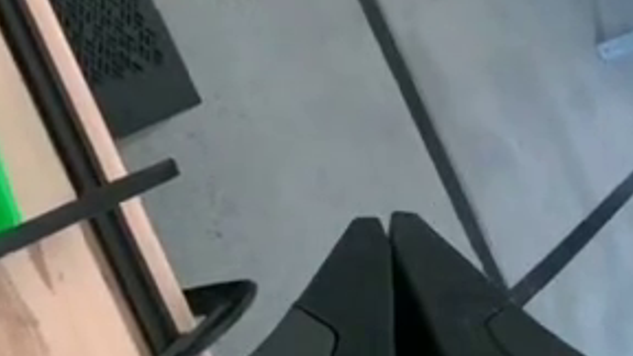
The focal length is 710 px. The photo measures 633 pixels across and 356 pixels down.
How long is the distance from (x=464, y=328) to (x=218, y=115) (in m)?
1.622

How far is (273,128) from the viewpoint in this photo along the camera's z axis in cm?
175.9

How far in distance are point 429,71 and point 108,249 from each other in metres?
1.785

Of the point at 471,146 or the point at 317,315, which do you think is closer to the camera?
the point at 317,315

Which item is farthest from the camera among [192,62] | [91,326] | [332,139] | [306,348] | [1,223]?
[332,139]

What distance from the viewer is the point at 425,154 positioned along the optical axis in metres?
2.094

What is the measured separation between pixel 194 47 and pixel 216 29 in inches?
3.43

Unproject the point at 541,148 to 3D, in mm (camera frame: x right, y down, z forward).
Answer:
(791, -108, 2494)

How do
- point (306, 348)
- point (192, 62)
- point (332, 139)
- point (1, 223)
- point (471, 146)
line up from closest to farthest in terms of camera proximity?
point (306, 348)
point (1, 223)
point (192, 62)
point (332, 139)
point (471, 146)

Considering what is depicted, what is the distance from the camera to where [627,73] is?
301.7 centimetres

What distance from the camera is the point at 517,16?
2579mm

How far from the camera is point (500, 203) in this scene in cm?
227.3

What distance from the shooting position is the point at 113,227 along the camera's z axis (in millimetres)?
528

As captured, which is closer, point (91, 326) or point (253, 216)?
point (91, 326)

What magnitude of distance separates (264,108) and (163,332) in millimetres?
1250

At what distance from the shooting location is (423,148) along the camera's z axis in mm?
2094

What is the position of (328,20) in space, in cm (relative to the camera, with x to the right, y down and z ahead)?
(3.4, -44.2, 196.0)

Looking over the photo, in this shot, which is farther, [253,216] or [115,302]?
[253,216]

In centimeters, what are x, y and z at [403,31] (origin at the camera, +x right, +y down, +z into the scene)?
(26.7, -45.2, 215.8)

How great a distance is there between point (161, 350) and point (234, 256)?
108.3 centimetres

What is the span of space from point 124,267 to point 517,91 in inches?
84.73

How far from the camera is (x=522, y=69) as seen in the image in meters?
2.524

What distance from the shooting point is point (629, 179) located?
2824 mm
